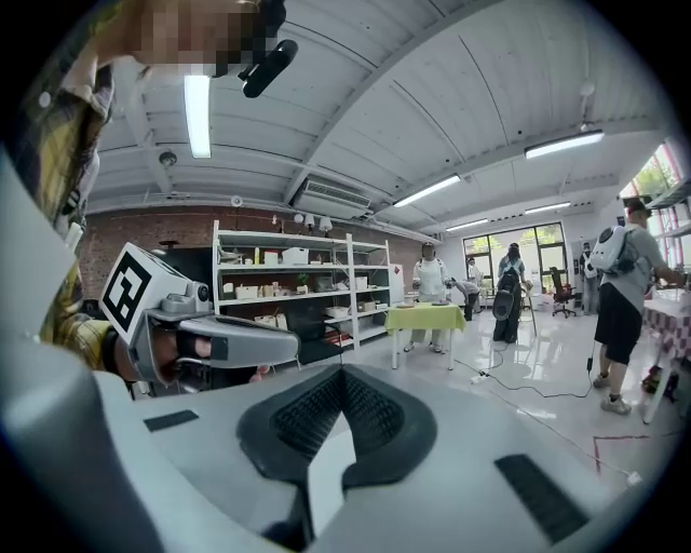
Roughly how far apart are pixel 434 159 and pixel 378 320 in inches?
126.44

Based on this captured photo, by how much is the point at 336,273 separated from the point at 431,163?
2.496 m

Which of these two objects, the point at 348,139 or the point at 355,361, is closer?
the point at 348,139

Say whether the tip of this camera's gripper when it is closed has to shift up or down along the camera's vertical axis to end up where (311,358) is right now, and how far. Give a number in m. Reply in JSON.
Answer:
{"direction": "down", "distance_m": 0.694}

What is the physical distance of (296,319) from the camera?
1.861m

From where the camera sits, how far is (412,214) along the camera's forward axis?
3.960 meters

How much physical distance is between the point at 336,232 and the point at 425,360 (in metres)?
2.832

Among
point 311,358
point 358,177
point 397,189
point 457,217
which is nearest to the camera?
point 311,358

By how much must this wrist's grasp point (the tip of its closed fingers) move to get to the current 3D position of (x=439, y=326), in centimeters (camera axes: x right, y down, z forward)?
(107.6, 44.1, 155.5)

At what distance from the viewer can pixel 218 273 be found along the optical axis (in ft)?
5.698

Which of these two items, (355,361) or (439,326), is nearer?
(439,326)

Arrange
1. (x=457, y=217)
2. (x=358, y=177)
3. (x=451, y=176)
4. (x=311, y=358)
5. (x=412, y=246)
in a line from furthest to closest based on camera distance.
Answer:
1. (x=412, y=246)
2. (x=457, y=217)
3. (x=358, y=177)
4. (x=451, y=176)
5. (x=311, y=358)

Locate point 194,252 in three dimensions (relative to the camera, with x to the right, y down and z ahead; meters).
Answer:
(-1.867, -0.383, 1.582)

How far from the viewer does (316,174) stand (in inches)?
89.49

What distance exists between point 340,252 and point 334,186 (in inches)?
49.78

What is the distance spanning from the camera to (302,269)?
254.8 centimetres

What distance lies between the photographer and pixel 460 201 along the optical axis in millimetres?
3148

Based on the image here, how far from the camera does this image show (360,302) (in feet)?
9.721

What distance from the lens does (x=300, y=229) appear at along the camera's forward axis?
2.854 m

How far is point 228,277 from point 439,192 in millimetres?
4181

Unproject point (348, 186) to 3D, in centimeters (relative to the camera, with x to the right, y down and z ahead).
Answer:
(5.1, -174.1, 267.9)

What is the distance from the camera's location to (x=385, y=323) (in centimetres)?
189.2

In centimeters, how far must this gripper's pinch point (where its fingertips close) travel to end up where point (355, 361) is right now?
242.0

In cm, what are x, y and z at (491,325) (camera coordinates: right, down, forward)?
(324.7, 94.5, 283.7)

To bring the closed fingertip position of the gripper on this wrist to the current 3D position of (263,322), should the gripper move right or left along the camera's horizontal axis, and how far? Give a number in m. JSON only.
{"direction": "left", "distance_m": 1.010}

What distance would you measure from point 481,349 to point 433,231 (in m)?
4.525
